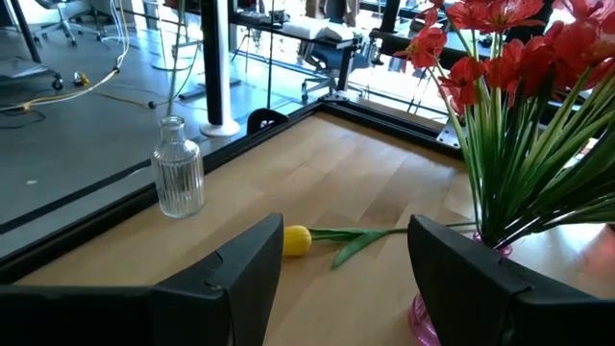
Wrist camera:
measured depth of the spot at pixel 486,17 - 17.6 cm
distance between the spot at pixel 486,17 and the spot at pixel 324,122 - 56.1 cm
camera depth of the spot at pixel 31,76 - 293.3 cm
the spot at pixel 324,122 observed depth - 73.2 cm
the spot at pixel 556,171 depth - 18.6 cm
further back: the spot at pixel 338,34 or the spot at pixel 51,55 - the spot at pixel 51,55
dist the spot at pixel 338,34 to the spot at pixel 108,229 - 197.1 cm
